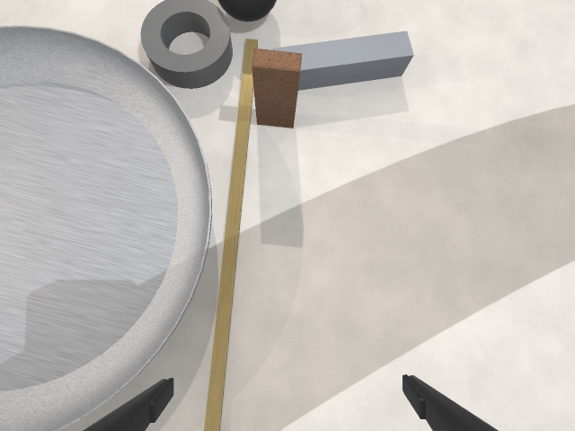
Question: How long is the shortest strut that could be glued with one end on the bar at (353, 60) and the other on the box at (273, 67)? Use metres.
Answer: About 0.014 m

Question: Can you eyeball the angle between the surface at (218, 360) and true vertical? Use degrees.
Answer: About 90°

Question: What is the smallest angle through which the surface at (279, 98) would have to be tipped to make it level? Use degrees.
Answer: About 90°

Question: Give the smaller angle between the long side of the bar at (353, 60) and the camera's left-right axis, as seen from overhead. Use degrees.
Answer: About 10°

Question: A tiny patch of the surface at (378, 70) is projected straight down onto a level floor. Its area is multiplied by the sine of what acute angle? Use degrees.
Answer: About 0°

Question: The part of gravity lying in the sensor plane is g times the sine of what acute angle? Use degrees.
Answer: About 13°

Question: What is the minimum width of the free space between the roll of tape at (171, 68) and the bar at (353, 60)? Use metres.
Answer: About 0.030 m

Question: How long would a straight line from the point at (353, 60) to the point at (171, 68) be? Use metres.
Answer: About 0.115 m

